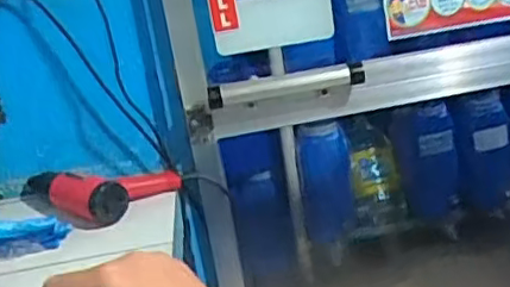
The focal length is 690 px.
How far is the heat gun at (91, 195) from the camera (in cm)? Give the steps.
Endpoints: (21, 192), (178, 189)
Real size ~ 28.7 cm
Size in pixels = sqrt((178 - 21)**2 + (192 - 189)**2) = 157 px
Distance = focal length * real size / size in pixels = 690 * 28.7 / 157 = 126.1 cm
